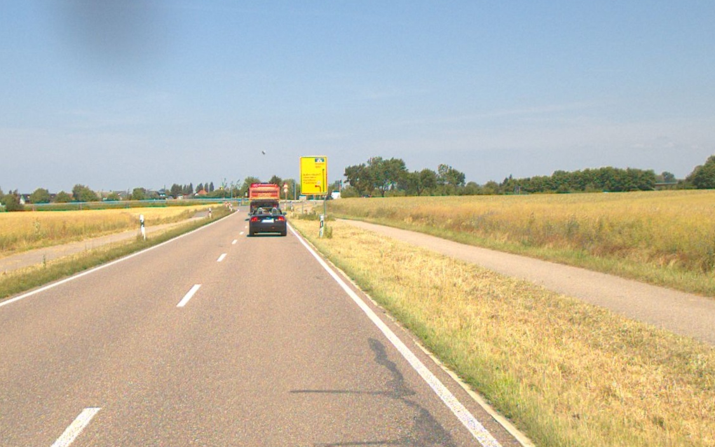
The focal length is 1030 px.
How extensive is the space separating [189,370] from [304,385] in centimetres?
135

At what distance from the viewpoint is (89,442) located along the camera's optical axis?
6.51m

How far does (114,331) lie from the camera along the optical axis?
12182 mm

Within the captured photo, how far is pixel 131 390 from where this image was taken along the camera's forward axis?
27.4ft

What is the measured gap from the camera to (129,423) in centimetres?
711

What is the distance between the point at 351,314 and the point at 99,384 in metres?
6.17

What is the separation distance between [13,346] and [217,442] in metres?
5.23

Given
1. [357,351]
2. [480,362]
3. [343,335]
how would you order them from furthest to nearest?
[343,335], [357,351], [480,362]

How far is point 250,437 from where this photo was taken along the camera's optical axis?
22.5 feet

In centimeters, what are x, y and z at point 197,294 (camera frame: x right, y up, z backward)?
(-273, -115, -1737)

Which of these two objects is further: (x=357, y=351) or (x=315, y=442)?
(x=357, y=351)

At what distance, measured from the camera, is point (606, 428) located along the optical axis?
6955 mm

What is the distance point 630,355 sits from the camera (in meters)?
11.9

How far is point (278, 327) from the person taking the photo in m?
12.7

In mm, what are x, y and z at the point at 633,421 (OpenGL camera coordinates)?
(1919, -1313, -7328)

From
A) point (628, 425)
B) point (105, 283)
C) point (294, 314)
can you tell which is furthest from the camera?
point (105, 283)

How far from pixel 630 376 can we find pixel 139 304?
26.6 ft

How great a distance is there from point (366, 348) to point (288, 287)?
25.5ft

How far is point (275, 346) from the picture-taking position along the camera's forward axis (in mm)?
11047

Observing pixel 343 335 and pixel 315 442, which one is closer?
pixel 315 442

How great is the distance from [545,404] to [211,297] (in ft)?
31.8

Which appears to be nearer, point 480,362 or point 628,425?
point 628,425

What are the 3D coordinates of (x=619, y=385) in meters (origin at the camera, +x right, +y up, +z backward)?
(2.28, -1.34, -9.12)
